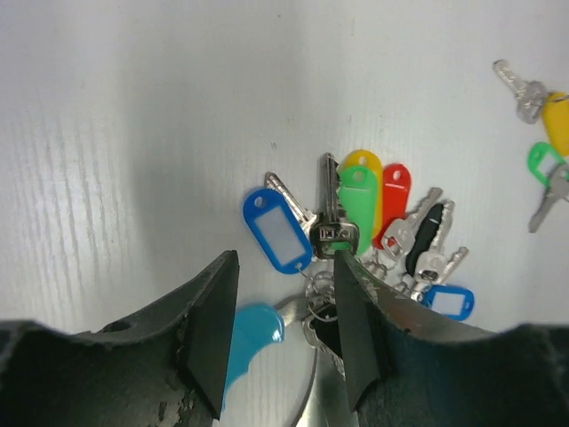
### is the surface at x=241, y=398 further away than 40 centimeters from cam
no

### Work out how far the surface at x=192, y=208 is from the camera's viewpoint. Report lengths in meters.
0.157

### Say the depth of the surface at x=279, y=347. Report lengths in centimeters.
18.8

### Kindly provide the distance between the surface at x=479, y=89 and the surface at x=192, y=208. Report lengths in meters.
0.181

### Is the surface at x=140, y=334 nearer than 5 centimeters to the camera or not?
no

